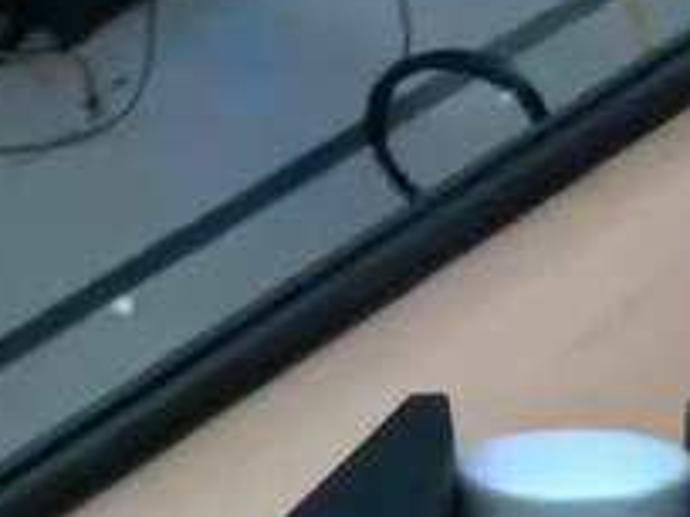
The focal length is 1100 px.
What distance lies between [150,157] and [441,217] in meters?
1.627

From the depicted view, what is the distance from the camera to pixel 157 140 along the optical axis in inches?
78.86

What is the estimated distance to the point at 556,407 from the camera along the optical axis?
0.342 meters

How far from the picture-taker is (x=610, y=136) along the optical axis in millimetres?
411

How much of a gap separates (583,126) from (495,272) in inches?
2.68

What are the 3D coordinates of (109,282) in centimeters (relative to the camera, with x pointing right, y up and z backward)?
(-36.0, -3.6, -176.7)

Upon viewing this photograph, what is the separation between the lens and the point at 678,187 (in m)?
0.394

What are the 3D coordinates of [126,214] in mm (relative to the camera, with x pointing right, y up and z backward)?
(-354, 74, -1874)

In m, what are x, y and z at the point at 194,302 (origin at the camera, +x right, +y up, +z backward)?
(-0.218, -0.065, -1.679)

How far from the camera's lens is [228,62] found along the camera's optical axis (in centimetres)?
211.6

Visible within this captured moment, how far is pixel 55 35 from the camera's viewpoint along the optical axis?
2349mm

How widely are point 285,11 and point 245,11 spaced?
0.092m

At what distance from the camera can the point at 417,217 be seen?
402 mm

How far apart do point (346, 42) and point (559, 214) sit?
169.4 centimetres

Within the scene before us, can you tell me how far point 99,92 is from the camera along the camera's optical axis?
2166 mm

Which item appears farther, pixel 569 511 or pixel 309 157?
pixel 309 157

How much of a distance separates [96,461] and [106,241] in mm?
1508

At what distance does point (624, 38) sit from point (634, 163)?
1478 millimetres

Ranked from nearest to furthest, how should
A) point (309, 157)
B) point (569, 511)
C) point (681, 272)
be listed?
point (569, 511) → point (681, 272) → point (309, 157)

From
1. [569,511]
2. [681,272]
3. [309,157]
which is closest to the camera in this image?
[569,511]

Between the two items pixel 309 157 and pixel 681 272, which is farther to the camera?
pixel 309 157

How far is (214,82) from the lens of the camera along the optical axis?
2.074m
